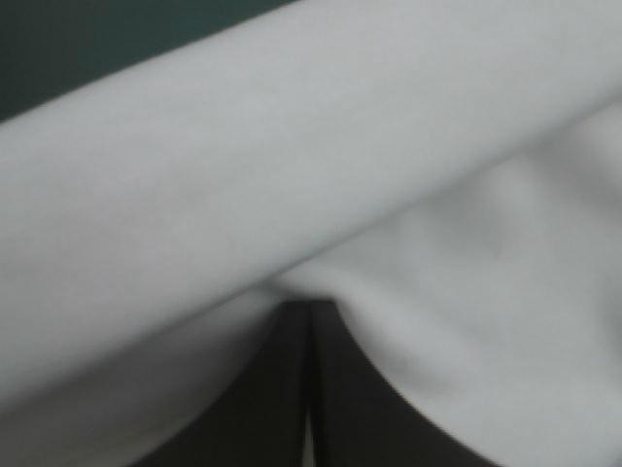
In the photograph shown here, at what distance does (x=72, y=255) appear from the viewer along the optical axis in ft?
0.27

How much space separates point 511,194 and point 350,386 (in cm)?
8.0

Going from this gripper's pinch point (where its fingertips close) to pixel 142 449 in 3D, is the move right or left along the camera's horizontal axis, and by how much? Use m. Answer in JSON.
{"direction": "left", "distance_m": 0.038}

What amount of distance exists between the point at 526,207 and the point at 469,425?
6.1cm

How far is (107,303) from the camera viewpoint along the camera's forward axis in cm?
8.5

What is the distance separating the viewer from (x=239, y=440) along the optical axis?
0.209 feet

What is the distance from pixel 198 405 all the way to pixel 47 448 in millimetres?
32

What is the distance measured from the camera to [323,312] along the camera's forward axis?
0.352ft

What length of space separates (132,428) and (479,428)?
88 mm

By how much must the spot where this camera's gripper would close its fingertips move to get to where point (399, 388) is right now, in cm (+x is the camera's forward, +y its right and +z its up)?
(0.4, 2.2, -1.4)

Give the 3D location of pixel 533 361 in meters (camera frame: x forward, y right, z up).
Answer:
(0.134, 0.063, -0.042)

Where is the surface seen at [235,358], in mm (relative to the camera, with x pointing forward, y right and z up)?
(113, -17, -35)

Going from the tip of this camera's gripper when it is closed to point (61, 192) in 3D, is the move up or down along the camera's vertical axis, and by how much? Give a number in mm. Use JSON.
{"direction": "up", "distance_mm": 34}

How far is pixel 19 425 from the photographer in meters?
0.10

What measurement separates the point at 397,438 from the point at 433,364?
6.4 cm

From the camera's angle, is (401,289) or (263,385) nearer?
(263,385)

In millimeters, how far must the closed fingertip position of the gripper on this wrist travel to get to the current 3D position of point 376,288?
20

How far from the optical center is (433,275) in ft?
0.41

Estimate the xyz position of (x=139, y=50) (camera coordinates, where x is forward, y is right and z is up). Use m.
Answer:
(0.105, -0.036, 0.035)

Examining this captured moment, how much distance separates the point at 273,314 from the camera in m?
0.12

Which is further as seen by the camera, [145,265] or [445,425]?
[445,425]

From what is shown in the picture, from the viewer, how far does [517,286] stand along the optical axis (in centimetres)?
13.3

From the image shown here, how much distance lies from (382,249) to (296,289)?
0.079 ft

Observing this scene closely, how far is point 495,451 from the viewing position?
5.15 inches
